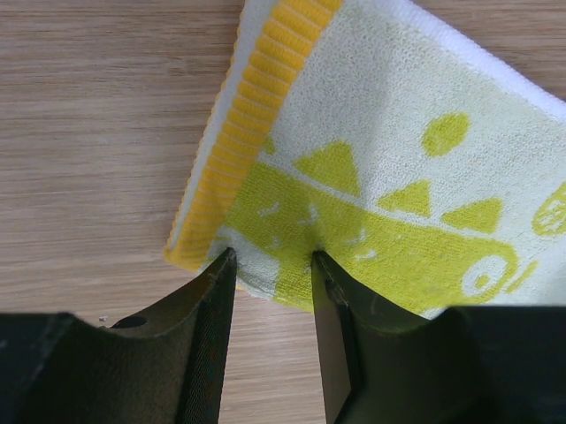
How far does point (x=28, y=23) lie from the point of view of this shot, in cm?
It's about 9.8 centimeters away.

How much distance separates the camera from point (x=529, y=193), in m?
Depth: 0.135 meters.

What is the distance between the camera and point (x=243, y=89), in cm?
10.6 centimeters, roughly.

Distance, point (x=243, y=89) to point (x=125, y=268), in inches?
Somewhere around 3.9 inches.

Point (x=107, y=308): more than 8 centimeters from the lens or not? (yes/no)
yes

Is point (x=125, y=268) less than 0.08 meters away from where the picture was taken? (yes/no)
no

